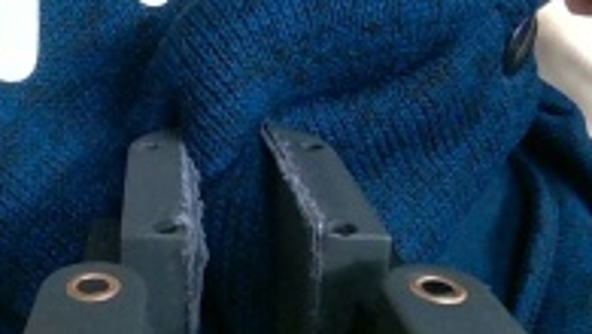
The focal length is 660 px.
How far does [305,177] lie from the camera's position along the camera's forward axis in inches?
3.56

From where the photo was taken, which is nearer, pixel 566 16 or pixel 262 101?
pixel 262 101

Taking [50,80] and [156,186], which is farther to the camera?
[50,80]

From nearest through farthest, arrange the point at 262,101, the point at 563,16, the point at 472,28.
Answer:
the point at 262,101 → the point at 472,28 → the point at 563,16

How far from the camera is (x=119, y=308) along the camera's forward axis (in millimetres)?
66

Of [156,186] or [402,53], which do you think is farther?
[402,53]

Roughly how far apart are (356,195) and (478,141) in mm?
74

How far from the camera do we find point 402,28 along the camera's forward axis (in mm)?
132

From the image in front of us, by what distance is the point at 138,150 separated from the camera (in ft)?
0.32

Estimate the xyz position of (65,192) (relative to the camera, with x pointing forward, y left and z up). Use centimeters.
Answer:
(10.1, 3.7, -0.4)

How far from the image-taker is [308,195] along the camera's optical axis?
0.09m

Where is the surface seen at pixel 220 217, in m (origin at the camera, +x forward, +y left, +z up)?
(0.103, 0.012, -0.008)

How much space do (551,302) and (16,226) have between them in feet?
0.54

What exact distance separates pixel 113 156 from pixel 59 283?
4.7cm

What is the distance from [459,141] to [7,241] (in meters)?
0.10

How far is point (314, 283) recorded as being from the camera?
79mm

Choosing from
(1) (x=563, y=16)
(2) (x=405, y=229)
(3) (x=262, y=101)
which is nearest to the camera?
(3) (x=262, y=101)

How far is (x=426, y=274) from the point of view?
7.8 centimetres

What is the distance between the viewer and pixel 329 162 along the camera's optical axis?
95 millimetres

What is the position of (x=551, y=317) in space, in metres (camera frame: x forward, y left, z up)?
(0.209, -0.072, -0.043)

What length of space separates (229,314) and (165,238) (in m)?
0.03

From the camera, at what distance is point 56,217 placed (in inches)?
3.85

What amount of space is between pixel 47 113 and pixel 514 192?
5.94 inches
